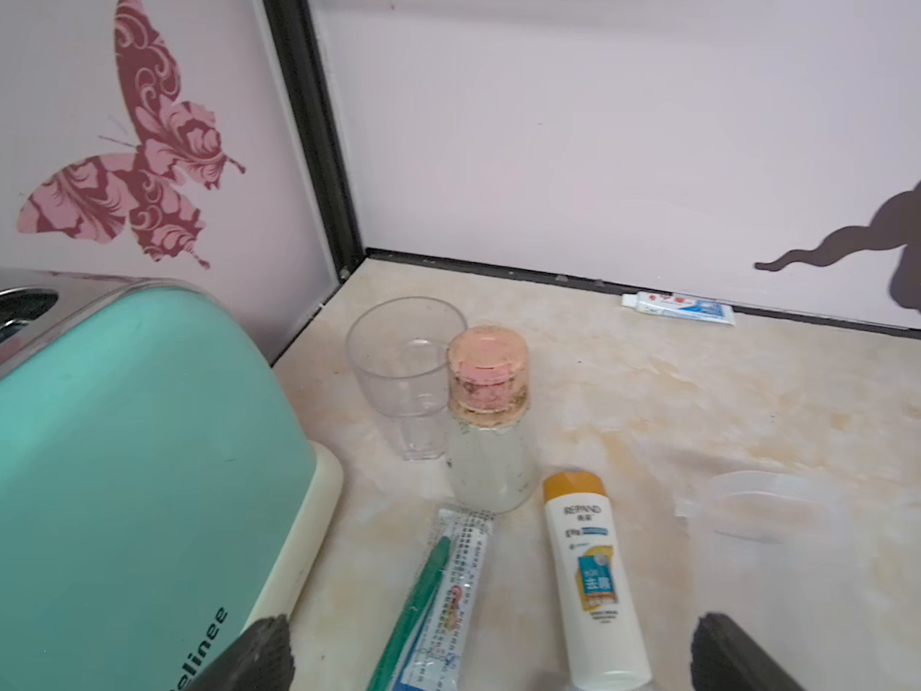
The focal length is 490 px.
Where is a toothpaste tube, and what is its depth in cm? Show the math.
Position in the image: (652, 303)
Edges: (622, 299), (733, 313)
Size in pixels = sqrt((733 - 622)**2 + (313 - 299)**2) = 112 px
True size ~ 10.7 cm
Depth = focal length * true size / size in pixels = 490 * 10.7 / 112 = 46.8 cm
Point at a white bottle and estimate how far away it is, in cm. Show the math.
Position in the image: (608, 659)
Edges: (558, 590), (626, 574)
Size in pixels = sqrt((626 - 558)**2 + (590 - 574)**2) = 70 px
True size ~ 3.9 cm
Depth = focal length * true size / size in pixels = 490 * 3.9 / 70 = 27.3 cm
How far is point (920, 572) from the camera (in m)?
0.300
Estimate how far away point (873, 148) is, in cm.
41.0
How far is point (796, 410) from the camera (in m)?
0.392
